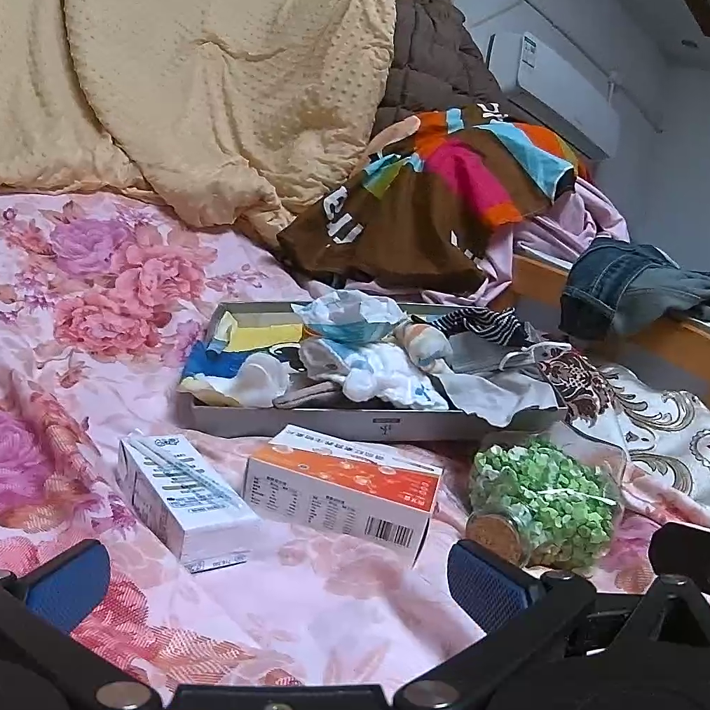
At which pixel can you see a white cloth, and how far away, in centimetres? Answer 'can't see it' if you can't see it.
x=385, y=366, 44.5 cm

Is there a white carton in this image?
Yep

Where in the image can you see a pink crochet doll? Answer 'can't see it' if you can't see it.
can't see it

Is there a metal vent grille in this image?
Nope

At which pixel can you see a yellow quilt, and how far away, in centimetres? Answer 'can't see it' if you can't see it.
x=98, y=76, 78.0 cm

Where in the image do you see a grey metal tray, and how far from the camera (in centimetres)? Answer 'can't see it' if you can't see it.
x=378, y=426, 45.4 cm

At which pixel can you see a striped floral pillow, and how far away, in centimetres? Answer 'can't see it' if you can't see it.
can't see it

